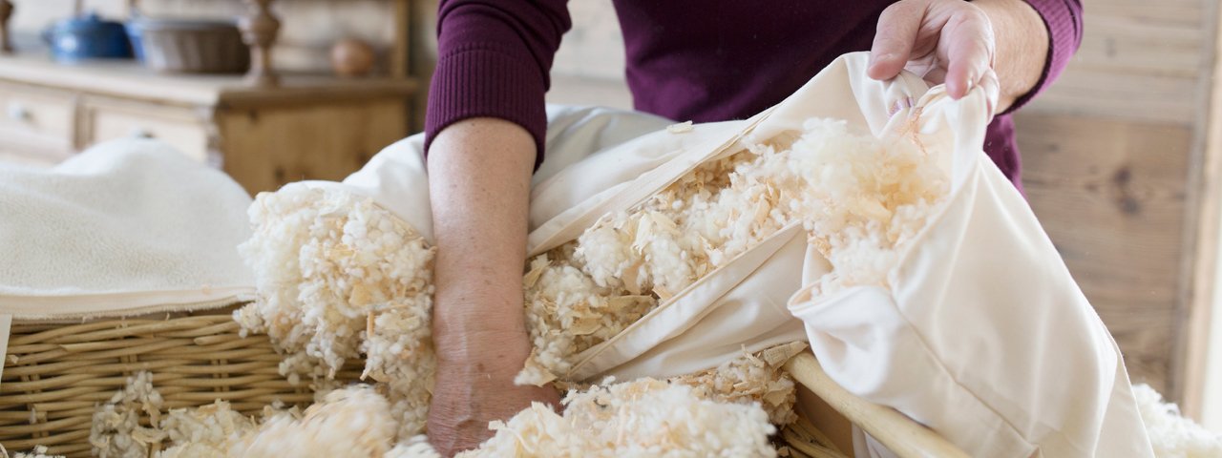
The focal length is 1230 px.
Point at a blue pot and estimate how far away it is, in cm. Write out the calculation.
Location: (87, 39)
Opposite edges: (43, 37), (130, 42)
Apparent size = √((130 − 43)² + (42 − 37)²) = 87 px
True size ≈ 19.0 cm
Depth = focal length × true size ÷ apparent size = 1230 × 19.0 ÷ 87 = 268.6 cm
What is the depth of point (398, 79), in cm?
256.4
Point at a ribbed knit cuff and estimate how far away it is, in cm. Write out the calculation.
Location: (487, 92)
Opposite edges: (431, 84), (542, 98)
Apparent size = √((542 − 431)² + (98 − 84)²) = 112 px
True size ≈ 11.0 cm
Depth = focal length × true size ÷ apparent size = 1230 × 11.0 ÷ 112 = 120.8 cm
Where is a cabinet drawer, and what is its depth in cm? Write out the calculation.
Location: (147, 125)
Opposite edges: (82, 116), (206, 134)
Apparent size = √((206 − 82)² + (134 − 116)²) = 125 px
True size ≈ 24.3 cm
Depth = focal length × true size ÷ apparent size = 1230 × 24.3 ÷ 125 = 239.1 cm
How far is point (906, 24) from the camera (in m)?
1.03
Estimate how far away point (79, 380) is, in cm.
111.6
